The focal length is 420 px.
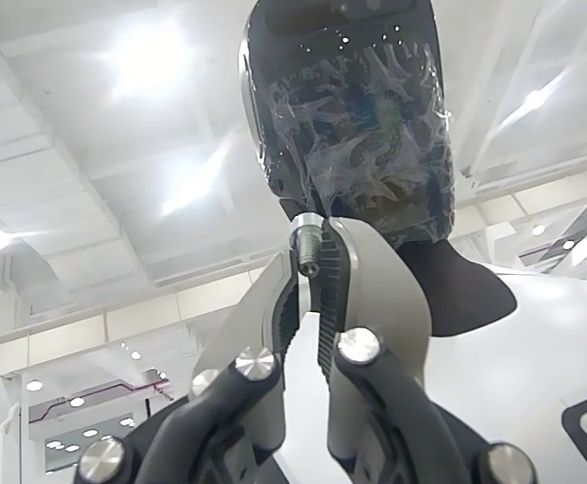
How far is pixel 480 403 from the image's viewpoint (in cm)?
21.1

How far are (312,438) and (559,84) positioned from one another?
4760mm

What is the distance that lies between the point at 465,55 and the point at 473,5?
0.43 metres

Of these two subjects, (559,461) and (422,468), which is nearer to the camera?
(422,468)

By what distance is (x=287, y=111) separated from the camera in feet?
0.97

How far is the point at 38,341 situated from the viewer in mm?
4486

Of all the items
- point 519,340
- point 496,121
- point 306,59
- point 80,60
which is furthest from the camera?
point 496,121

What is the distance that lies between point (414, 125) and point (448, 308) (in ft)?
0.42

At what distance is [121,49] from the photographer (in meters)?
2.87

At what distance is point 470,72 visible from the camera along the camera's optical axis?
371.7cm

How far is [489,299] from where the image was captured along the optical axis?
274 mm

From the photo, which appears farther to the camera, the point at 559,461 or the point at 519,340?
the point at 519,340

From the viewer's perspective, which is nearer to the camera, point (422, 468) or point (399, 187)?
point (422, 468)

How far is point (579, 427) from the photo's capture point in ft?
0.62

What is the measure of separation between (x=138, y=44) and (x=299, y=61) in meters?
3.06

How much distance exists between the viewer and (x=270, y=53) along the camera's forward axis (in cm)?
28.9

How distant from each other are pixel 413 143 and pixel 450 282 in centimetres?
10.2

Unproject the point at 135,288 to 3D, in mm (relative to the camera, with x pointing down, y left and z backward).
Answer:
(513, 1741, -4680)

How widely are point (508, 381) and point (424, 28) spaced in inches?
9.75

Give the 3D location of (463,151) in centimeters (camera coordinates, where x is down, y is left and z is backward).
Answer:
(-95.8, -182.6, -436.0)

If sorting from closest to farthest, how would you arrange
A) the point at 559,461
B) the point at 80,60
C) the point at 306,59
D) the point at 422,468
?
1. the point at 422,468
2. the point at 559,461
3. the point at 306,59
4. the point at 80,60

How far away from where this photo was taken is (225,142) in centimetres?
362.0

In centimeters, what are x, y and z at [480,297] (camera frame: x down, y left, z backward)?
(3.7, -12.8, -27.7)
